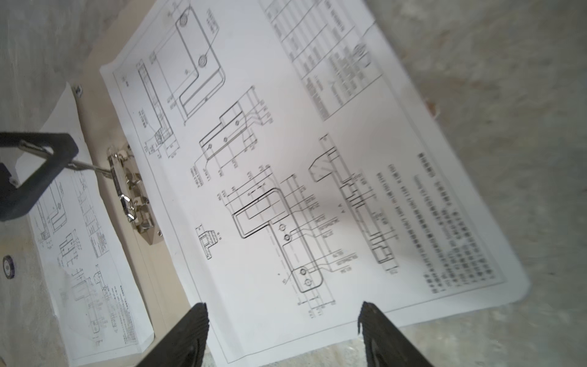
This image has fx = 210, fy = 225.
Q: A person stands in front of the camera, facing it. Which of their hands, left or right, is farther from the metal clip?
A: left
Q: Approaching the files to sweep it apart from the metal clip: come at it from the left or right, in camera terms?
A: left
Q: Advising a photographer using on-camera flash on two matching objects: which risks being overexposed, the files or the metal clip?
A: the files
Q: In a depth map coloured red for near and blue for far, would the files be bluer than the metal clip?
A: no
